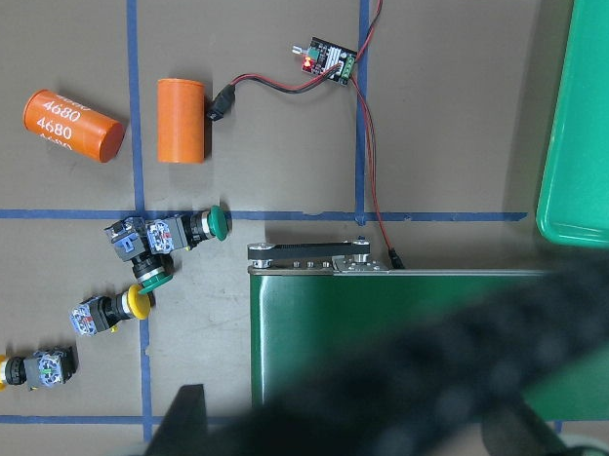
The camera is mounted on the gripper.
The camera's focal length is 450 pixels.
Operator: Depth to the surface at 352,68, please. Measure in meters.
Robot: 0.477
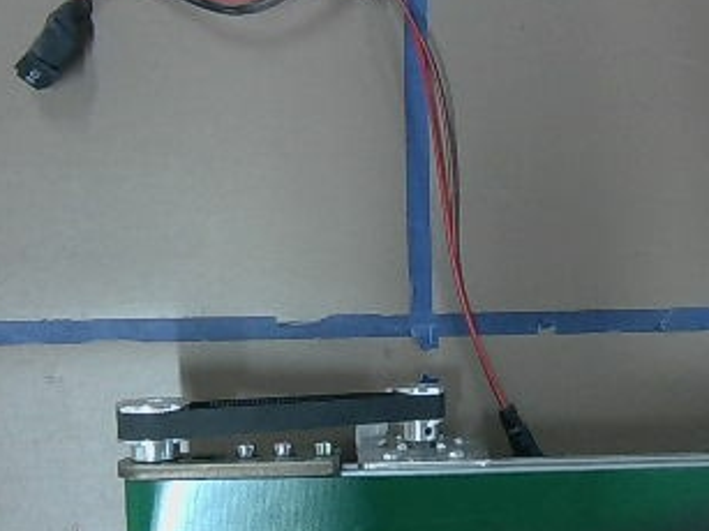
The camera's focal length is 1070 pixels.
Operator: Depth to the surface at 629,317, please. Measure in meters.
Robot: 0.456
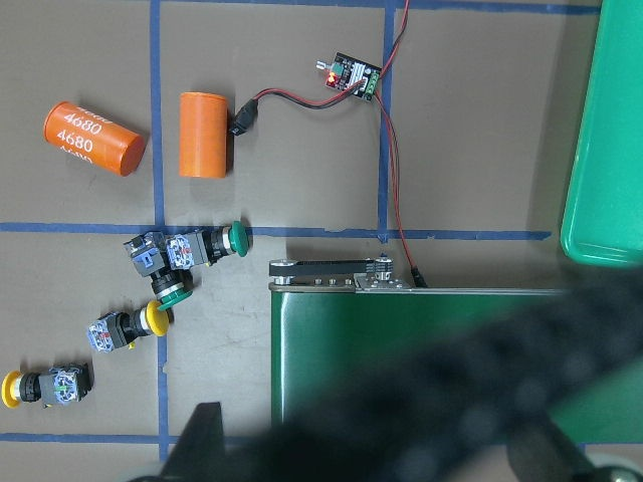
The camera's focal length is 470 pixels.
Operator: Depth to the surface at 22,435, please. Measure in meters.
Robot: 0.528
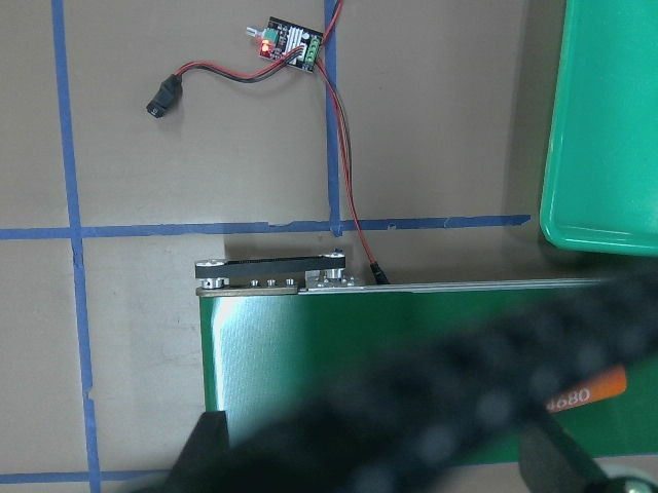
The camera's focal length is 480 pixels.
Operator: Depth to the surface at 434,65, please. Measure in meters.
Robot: 0.436
